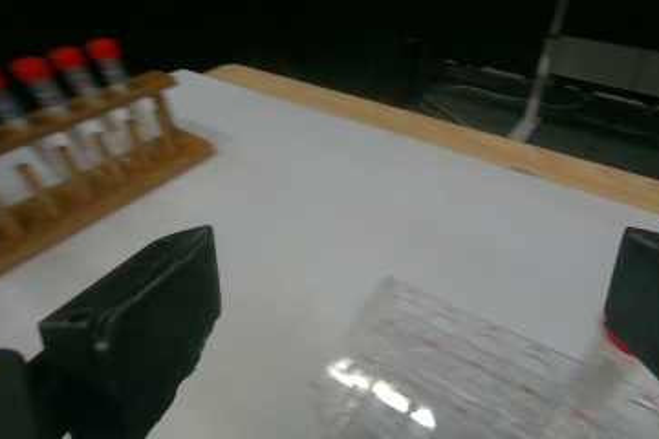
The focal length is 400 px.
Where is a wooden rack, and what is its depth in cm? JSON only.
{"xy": [28, 224], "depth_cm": 34.8}
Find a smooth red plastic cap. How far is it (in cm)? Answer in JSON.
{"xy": [64, 57], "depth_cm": 33.9}
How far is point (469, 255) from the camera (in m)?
0.343
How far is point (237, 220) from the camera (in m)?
0.376
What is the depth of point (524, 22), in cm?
192.8
